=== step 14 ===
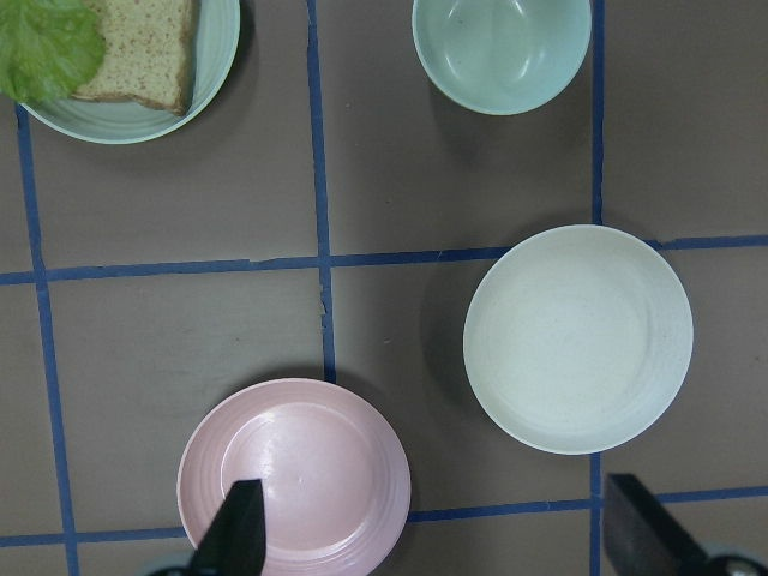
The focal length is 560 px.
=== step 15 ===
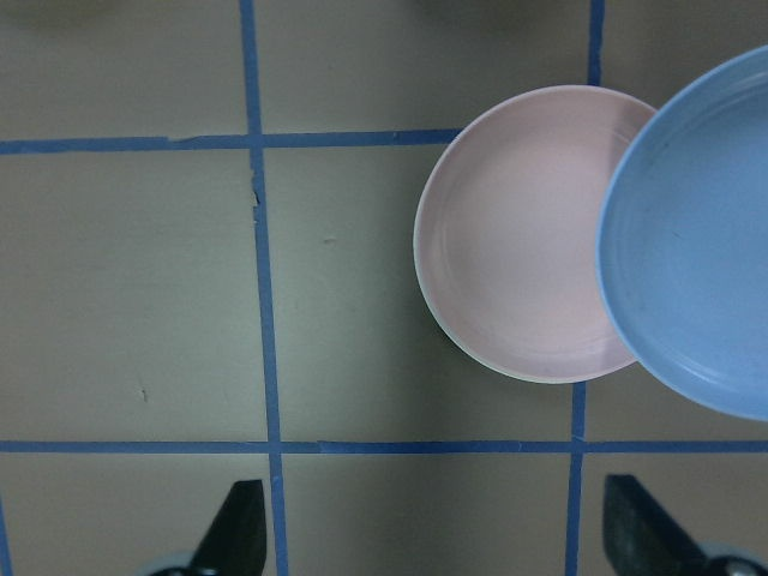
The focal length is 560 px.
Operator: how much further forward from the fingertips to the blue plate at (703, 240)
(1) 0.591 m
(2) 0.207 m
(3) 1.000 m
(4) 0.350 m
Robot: 2
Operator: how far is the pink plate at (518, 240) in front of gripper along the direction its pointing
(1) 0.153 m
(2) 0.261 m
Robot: 2
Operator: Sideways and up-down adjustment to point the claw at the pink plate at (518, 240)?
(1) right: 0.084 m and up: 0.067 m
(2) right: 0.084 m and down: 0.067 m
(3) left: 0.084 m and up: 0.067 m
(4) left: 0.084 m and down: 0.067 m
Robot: 1
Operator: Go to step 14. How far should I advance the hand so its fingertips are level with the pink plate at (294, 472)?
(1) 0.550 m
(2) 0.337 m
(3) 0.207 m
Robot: 2
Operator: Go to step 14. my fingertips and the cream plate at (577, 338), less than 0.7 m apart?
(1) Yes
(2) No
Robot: 1
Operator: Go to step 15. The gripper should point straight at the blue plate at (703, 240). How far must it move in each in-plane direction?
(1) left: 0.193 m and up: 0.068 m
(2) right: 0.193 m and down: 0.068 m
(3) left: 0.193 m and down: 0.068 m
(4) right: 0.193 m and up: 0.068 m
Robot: 4
